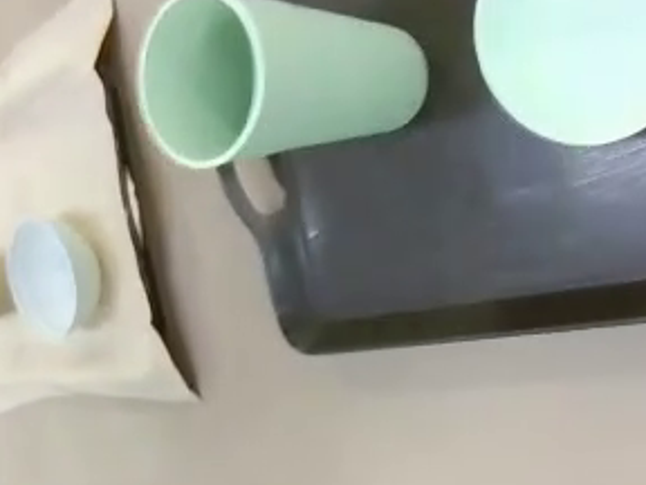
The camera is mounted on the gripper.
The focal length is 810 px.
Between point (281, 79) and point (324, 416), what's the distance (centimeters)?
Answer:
~30.5 centimeters
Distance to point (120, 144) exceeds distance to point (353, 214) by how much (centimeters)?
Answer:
~11.8 centimeters
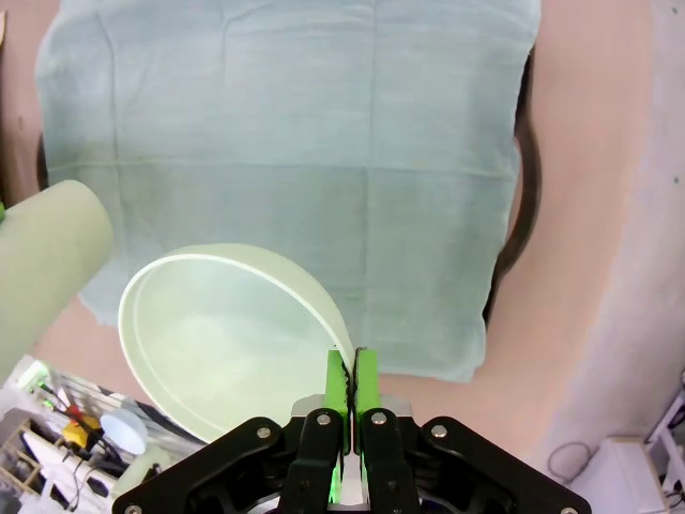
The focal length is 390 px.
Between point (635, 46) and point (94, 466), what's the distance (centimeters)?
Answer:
~128.6 centimeters
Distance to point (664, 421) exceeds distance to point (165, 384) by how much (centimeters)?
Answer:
~116.9 centimeters
